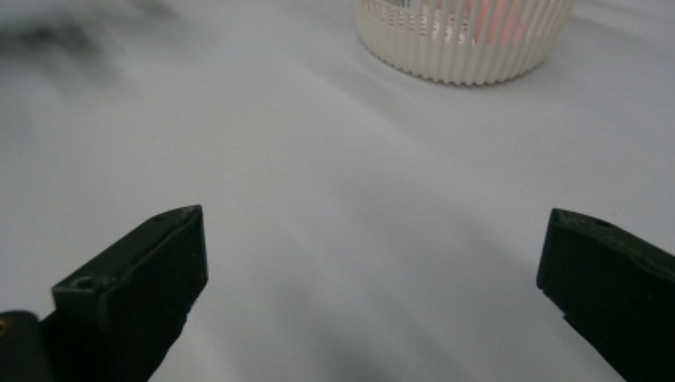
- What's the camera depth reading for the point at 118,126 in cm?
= 23.4
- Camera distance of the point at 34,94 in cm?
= 26.7
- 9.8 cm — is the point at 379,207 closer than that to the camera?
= No.
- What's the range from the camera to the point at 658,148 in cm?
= 18.4
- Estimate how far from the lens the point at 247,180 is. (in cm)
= 19.3
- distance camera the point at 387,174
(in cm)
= 18.8
